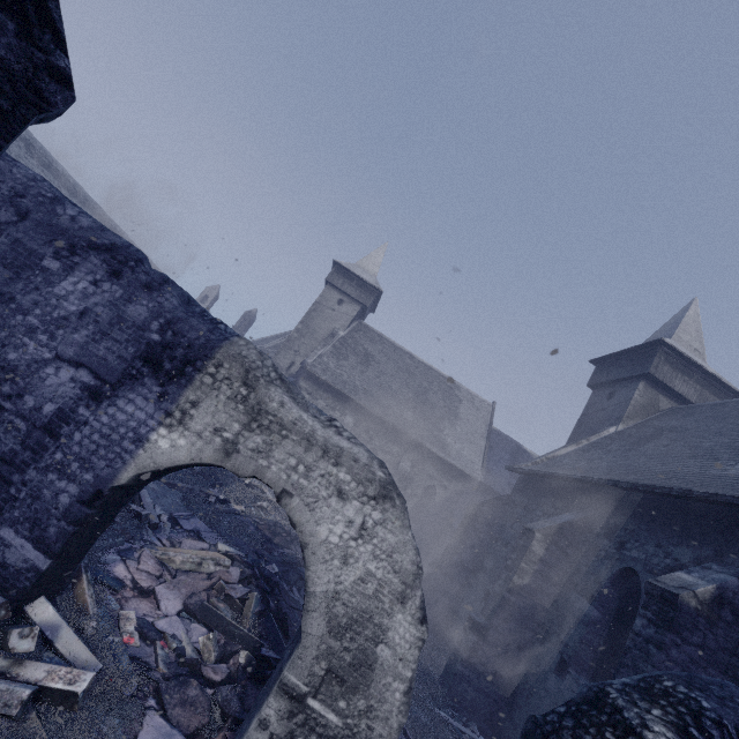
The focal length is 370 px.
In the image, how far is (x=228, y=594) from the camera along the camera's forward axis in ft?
23.0

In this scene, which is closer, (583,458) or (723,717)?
(723,717)

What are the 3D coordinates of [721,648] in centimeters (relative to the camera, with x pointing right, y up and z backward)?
(577, -458, -607)

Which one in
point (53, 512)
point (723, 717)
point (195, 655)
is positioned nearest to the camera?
point (723, 717)

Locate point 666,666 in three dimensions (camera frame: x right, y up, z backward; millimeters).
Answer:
(4753, -4753, -5906)

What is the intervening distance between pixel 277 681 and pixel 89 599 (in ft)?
9.81

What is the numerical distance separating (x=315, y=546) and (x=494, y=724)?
921cm

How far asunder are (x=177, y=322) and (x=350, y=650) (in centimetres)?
452

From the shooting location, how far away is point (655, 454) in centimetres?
1125

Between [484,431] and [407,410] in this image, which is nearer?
[407,410]

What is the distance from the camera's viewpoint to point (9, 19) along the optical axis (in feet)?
8.31

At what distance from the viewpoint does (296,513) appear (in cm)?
442

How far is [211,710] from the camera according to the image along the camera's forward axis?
15.8 feet

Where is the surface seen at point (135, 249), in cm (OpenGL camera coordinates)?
(-337, 172, -533)

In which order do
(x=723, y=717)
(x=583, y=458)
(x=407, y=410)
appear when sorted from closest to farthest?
(x=723, y=717) < (x=583, y=458) < (x=407, y=410)

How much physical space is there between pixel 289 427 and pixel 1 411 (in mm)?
3622

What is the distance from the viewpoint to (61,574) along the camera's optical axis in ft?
14.9

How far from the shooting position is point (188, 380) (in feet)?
15.8

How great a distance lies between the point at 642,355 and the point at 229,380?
62.2 feet

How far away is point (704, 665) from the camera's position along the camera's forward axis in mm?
5980

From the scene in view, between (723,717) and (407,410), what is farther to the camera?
(407,410)

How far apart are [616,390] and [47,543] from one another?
66.6ft

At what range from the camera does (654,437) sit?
510 inches
